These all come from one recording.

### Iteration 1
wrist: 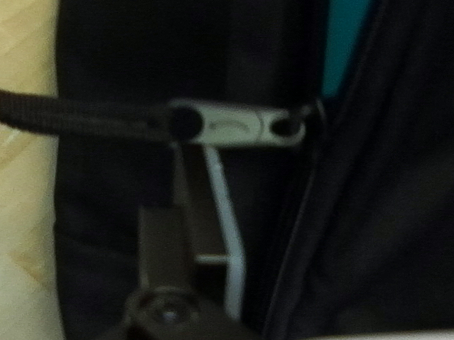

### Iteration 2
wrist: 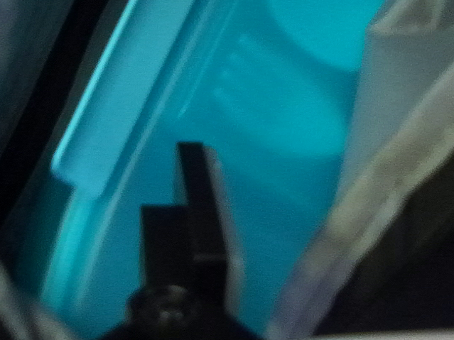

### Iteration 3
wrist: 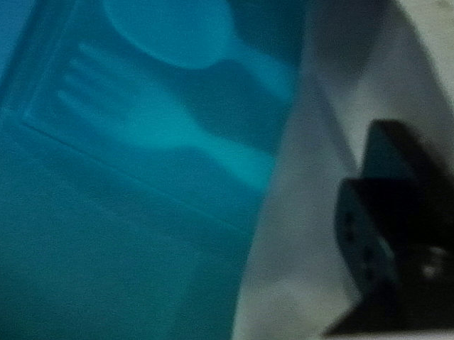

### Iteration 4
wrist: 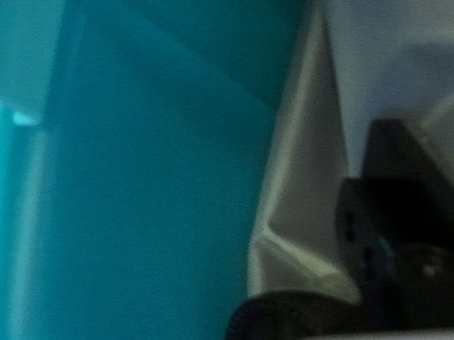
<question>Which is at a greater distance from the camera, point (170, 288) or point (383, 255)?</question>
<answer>point (170, 288)</answer>
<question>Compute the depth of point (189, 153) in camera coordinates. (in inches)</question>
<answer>Approximately 6.2 inches.</answer>
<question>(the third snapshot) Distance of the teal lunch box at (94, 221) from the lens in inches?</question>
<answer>About 9.7 inches.</answer>
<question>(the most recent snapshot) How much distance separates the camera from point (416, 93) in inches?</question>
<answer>5.8 inches or so.</answer>
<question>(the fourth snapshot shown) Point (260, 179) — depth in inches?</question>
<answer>Point (260, 179) sits about 6.9 inches away.</answer>
